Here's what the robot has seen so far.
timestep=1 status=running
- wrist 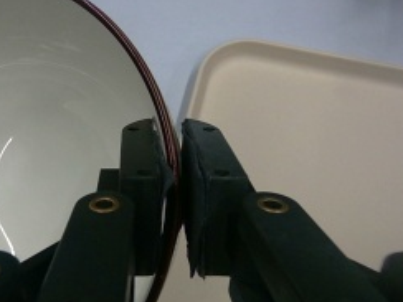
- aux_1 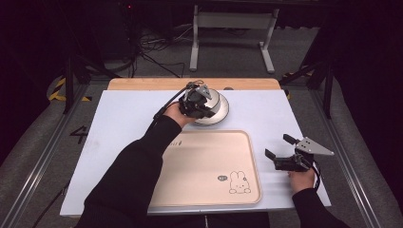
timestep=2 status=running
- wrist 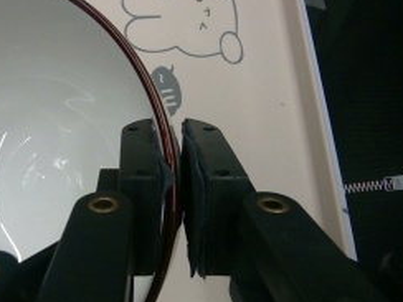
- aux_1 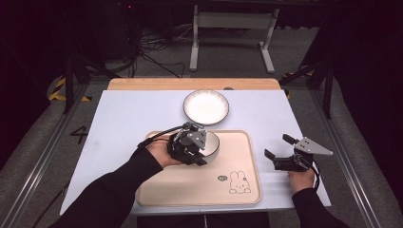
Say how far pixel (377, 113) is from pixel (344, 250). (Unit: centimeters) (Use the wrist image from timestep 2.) 9.2
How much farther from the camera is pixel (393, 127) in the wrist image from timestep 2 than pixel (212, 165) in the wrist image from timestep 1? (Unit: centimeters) 14.9
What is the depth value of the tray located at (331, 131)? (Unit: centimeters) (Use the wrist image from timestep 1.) 24.8
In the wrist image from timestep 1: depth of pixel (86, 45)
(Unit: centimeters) 12.1
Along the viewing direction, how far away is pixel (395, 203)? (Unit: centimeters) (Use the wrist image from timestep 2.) 21.9
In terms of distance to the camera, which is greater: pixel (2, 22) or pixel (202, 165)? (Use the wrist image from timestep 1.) pixel (2, 22)
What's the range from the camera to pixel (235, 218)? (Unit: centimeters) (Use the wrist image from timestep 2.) 8.5
